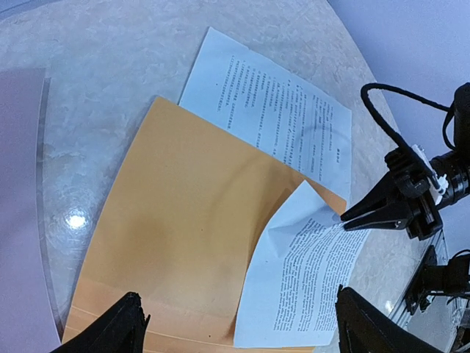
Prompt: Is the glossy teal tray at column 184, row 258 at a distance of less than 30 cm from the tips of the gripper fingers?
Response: not in this picture

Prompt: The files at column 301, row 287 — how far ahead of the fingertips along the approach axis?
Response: 14.9 cm

